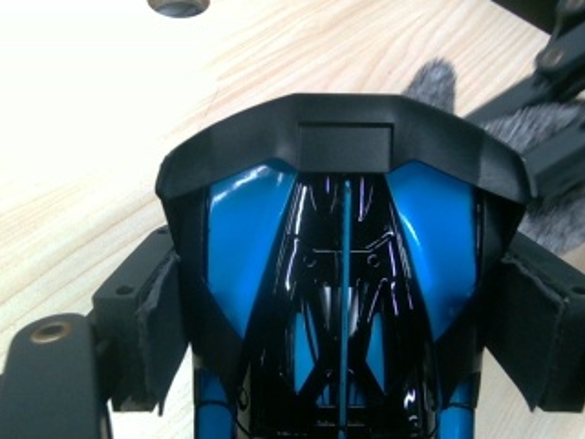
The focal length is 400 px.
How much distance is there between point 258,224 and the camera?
0.235 ft

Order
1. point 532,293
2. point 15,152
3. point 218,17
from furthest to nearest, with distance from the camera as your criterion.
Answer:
1. point 218,17
2. point 15,152
3. point 532,293

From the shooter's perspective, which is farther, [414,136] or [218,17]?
[218,17]

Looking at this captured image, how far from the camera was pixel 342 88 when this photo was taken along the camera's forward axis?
298 millimetres

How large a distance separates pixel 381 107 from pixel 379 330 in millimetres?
40

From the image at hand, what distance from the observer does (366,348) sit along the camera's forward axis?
7.5cm

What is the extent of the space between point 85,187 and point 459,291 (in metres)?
0.215

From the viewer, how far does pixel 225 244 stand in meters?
0.073

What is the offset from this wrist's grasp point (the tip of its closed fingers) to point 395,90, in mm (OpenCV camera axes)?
(70, -106, 193)

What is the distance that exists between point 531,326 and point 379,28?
33.4 centimetres

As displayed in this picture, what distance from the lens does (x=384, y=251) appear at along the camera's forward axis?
7.2cm

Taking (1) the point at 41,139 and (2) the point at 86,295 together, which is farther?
(1) the point at 41,139

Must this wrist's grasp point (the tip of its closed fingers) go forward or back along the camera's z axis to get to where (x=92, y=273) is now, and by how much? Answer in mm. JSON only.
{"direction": "forward", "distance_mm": 88}

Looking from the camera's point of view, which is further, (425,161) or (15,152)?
(15,152)

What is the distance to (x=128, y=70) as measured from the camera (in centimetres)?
27.4

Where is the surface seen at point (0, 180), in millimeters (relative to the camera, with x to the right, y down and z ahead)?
(-163, -22, 218)

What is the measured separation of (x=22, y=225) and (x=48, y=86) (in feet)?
0.342

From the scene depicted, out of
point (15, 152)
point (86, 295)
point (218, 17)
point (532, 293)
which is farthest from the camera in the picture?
point (218, 17)

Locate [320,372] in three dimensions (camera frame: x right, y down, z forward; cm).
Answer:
(0.5, 2.9, 7.5)

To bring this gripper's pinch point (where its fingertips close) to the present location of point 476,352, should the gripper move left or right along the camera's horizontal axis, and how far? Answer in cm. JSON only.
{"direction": "right", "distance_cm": 2.6}

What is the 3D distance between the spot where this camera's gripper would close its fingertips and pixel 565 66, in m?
0.099

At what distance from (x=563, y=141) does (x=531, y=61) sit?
30.3 centimetres

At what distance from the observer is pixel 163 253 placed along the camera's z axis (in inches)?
3.05

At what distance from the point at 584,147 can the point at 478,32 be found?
30.9 centimetres

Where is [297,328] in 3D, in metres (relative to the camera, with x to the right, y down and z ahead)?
(0.001, 0.020, 0.074)

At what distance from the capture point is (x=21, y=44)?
0.887ft

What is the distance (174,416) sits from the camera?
6.88 inches
